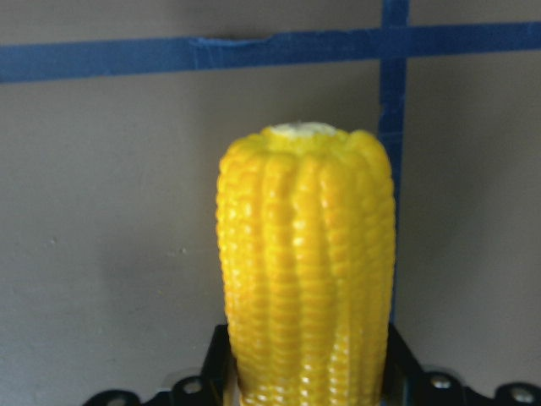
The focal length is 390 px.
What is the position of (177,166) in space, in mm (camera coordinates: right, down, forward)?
(-31, -12, 127)

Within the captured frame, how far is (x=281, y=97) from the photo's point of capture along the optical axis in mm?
128

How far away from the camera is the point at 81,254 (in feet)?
0.42

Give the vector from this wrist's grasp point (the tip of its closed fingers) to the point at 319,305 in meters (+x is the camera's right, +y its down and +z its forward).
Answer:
(0.000, -0.032, -0.059)

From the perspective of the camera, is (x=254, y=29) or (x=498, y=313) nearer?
(x=254, y=29)

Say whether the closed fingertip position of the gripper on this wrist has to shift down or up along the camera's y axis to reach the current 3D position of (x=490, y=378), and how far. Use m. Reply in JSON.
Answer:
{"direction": "down", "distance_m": 0.029}

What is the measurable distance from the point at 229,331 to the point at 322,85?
85 millimetres

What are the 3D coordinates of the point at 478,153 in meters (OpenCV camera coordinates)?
(0.079, -0.019, 0.151)

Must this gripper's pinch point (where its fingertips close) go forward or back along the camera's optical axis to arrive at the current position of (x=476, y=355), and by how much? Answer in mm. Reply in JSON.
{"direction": "forward", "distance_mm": 26}

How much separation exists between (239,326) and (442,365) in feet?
0.40

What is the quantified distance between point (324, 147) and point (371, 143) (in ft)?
0.05

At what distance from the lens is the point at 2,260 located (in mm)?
124

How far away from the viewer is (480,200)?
0.16 meters

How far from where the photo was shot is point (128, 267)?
0.13 metres

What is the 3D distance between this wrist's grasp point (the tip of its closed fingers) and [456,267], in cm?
7.3

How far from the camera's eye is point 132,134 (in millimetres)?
121

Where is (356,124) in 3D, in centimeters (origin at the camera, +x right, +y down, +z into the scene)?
(2.9, -2.7, 13.7)

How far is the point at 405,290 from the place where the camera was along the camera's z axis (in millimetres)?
164

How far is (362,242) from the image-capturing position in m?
0.10

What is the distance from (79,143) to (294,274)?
0.249 ft

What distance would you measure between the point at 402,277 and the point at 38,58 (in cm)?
14.8

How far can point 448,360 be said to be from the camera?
0.18m

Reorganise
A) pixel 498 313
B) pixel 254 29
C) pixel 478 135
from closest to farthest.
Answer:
pixel 254 29
pixel 478 135
pixel 498 313

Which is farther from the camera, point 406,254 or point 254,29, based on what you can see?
point 406,254

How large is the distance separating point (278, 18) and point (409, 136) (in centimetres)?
6.2

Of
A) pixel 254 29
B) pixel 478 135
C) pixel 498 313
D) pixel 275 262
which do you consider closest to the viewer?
pixel 275 262
